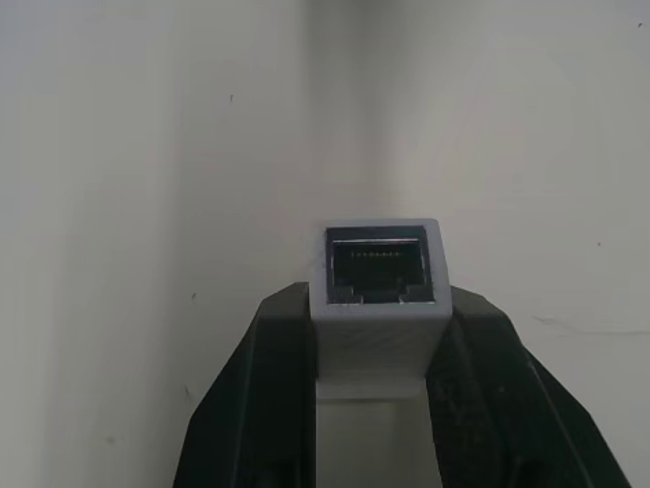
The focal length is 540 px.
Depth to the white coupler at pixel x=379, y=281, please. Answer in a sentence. The white coupler at pixel x=379, y=281 has a depth from the camera of 0.080 m.
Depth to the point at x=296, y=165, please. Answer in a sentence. The point at x=296, y=165 has a depth from the camera of 0.131 m.
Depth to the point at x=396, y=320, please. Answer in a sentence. The point at x=396, y=320 has a depth from the camera of 0.078 m.
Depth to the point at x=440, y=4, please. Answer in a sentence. The point at x=440, y=4 has a depth from the camera of 0.144 m.
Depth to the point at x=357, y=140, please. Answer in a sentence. The point at x=357, y=140 has a depth from the camera of 0.132 m.
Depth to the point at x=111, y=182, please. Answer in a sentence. The point at x=111, y=182 has a depth from the camera of 0.129 m.
